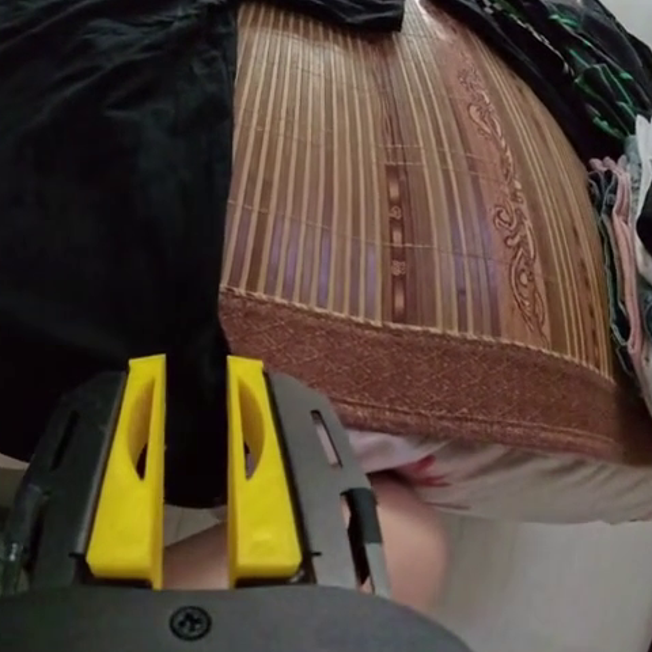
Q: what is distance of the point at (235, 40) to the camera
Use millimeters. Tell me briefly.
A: 285 mm from the camera.
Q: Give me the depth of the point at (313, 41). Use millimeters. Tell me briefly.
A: The camera is 333 mm from the point at (313, 41).
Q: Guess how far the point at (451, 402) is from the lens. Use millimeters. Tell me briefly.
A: Approximately 239 mm.
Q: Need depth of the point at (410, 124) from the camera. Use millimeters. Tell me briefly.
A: The depth is 313 mm.
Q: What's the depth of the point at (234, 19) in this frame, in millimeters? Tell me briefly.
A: Depth: 296 mm.
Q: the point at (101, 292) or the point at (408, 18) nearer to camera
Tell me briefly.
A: Closer: the point at (101, 292)
